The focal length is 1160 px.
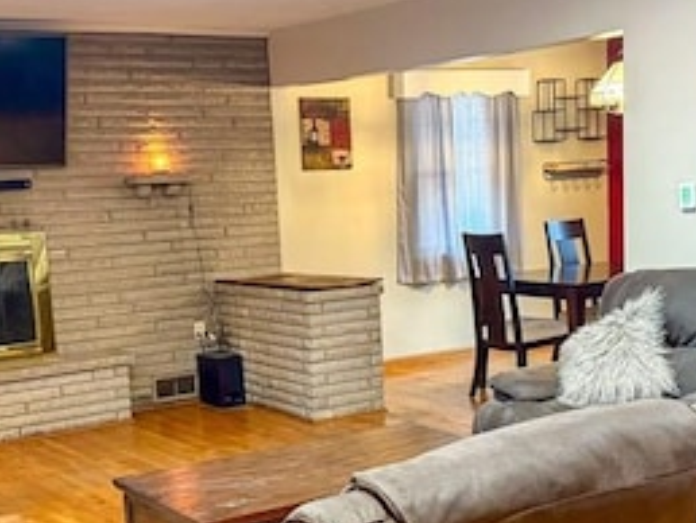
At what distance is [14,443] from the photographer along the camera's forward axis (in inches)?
253

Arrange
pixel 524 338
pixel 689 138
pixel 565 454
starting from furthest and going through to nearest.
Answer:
1. pixel 524 338
2. pixel 689 138
3. pixel 565 454

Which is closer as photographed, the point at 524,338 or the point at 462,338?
the point at 524,338

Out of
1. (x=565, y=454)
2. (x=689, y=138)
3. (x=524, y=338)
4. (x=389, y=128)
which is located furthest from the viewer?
(x=389, y=128)

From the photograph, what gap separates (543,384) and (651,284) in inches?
24.4

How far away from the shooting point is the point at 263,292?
6.98 metres

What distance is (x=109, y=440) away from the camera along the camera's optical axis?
6372 mm

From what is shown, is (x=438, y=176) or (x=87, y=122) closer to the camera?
(x=87, y=122)

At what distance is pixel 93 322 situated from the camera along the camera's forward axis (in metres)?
7.12

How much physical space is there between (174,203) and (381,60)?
169 centimetres

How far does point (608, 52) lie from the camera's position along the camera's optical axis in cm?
871

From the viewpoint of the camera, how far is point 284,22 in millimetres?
7149

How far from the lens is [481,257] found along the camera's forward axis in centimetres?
656

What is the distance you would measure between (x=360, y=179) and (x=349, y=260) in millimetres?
569

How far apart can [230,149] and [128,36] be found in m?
0.94

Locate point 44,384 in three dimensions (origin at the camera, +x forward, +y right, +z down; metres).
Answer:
(6.68, -1.74, 0.71)

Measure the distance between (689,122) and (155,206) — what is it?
11.9 ft

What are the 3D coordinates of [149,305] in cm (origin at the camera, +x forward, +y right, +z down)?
(732, -124, 29)

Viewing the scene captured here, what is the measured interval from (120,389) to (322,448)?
3.23 metres

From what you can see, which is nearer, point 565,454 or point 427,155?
point 565,454

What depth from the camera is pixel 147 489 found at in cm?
358

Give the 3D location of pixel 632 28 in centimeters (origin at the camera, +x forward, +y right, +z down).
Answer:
(508, 123, -100)

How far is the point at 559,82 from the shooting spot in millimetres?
8834
